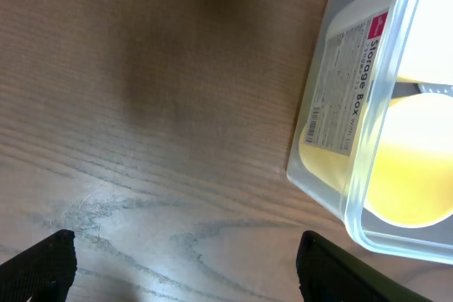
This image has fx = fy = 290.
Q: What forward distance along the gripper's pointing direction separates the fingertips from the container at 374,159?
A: 5.3 cm
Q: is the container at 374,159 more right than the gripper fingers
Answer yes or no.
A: yes
